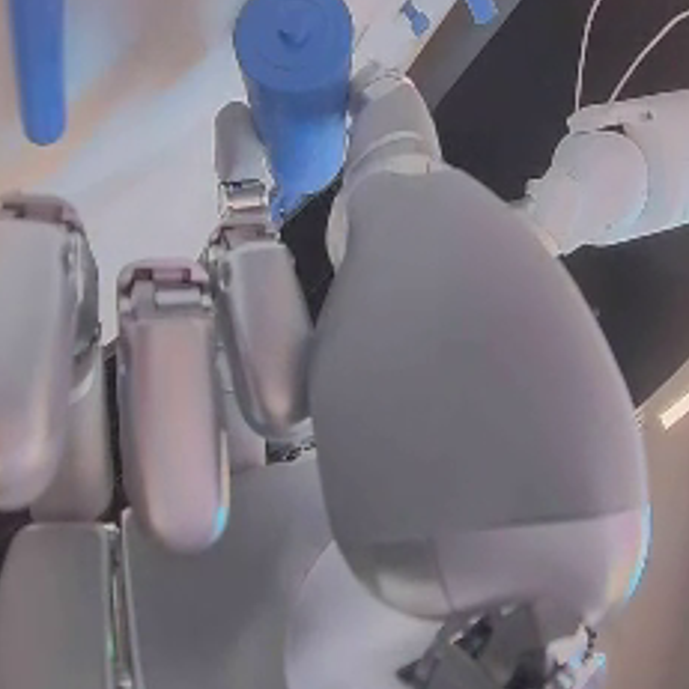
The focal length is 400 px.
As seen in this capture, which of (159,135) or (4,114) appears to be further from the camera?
(159,135)

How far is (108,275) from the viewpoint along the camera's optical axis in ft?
0.734

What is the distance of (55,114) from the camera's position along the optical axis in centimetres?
8.5

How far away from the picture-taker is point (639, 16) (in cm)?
49.3

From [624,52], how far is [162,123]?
794 mm

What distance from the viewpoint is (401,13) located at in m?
0.232

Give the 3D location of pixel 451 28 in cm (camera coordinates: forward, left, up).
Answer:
(38.9, -12.9, 28.4)

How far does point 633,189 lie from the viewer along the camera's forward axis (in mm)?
295

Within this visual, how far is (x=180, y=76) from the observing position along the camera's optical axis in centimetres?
13.6

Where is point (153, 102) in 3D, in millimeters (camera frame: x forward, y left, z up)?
(136, 77, 74)

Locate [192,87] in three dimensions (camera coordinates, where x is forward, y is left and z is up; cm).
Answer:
(14.8, 6.6, 8.5)

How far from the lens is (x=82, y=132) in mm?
118

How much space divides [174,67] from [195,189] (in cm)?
10.3

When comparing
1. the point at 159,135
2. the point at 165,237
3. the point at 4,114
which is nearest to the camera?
the point at 4,114

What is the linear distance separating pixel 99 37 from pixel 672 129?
44.2cm

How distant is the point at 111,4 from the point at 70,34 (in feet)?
0.047

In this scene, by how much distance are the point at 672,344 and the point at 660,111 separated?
85.3 centimetres

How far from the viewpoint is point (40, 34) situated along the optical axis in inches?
2.46

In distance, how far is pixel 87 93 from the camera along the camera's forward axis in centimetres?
10.6

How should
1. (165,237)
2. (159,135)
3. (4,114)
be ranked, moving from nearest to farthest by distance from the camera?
(4,114), (159,135), (165,237)

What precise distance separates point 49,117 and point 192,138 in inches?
4.01

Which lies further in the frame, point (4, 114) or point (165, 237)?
point (165, 237)
